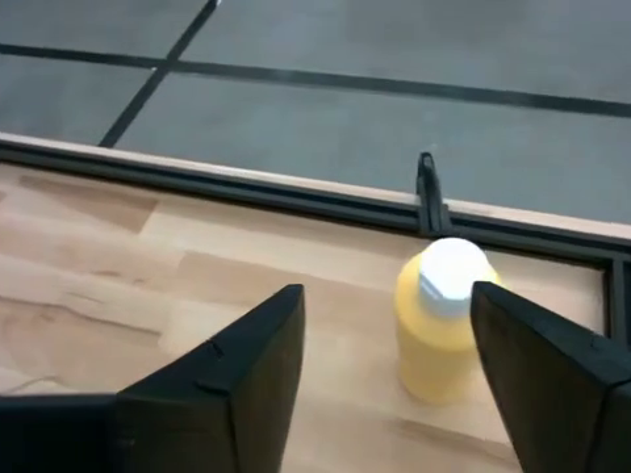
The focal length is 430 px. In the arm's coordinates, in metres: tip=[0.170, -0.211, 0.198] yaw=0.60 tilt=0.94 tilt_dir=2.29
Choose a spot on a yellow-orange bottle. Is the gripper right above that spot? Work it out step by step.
Yellow-orange bottle: at (444, 322)
Spot straight below the gripper: (422, 433)
Gap right in the image ≈ 0.016 m
Gap up in the image ≈ 0.024 m
Image right, in the arm's axes = (cos(yaw), sin(yaw)) = (cos(0.60), sin(0.60)) = (0.825, 0.565)
Image up, in the arm's axes = (-sin(yaw), cos(yaw)) = (-0.565, 0.825)
Move = gap right × image right + gap up × image up = 0.016 × (0.825, 0.565) + 0.024 × (-0.565, 0.825) = (0.000, 0.029) m
Goal = tip + move = (0.170, -0.211) + (0.000, 0.029) = (0.170, -0.182) m
Length of the move = √(0.000² + 0.029²) = 0.029 m
Lined up (within 0.02 m)? 0.029 ≥ 0.02, so no
